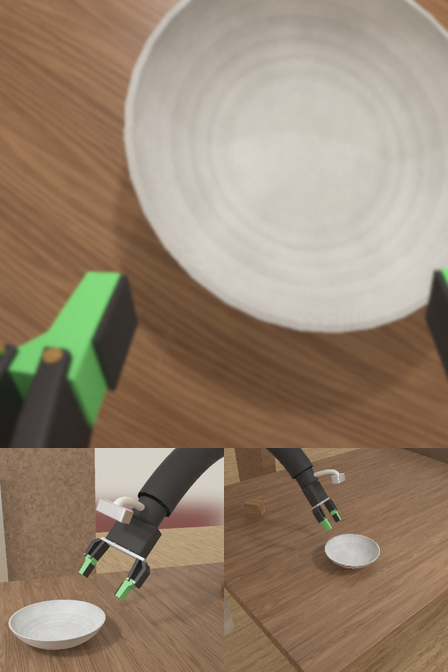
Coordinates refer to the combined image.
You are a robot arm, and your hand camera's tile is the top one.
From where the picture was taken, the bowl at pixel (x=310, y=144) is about 229 millimeters away.
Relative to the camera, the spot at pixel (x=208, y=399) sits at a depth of 209 millimeters.
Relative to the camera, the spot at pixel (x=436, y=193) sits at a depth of 218 millimeters.
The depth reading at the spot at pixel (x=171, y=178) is 201 millimeters.
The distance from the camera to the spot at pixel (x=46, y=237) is 211 millimeters.
